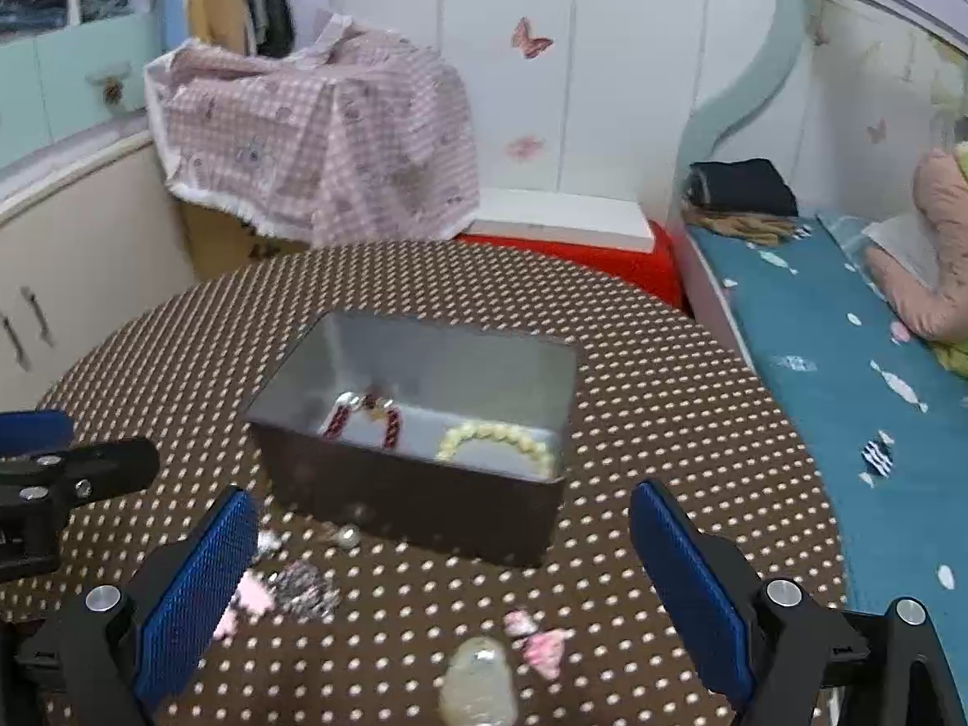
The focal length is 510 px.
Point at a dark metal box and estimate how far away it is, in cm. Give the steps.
Pixel: (444, 377)
Endpoints: (392, 537), (423, 320)
Size in the image = √((423 - 392)² + (537 - 320)²) = 219 px
Physical size ≈ 11.5 cm
Depth = focal length · physical size / size in the image = 510 · 11.5 / 219 = 26.8 cm
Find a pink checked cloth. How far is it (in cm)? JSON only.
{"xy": [348, 140], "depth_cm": 86.3}
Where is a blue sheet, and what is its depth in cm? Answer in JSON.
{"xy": [857, 402], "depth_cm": 69.3}
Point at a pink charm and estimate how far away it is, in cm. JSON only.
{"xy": [544, 651], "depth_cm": 18.6}
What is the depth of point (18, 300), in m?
0.645
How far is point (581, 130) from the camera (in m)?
1.434
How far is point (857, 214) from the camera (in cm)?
126.6
